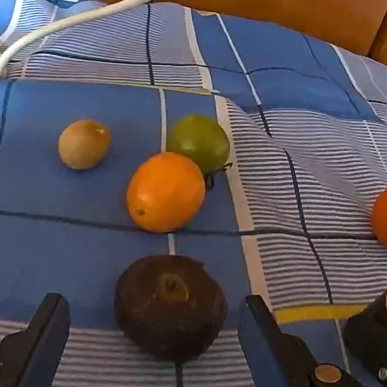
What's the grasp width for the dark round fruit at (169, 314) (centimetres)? Around 4.3 centimetres across.
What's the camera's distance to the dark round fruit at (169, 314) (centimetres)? Roughly 12.5 centimetres.
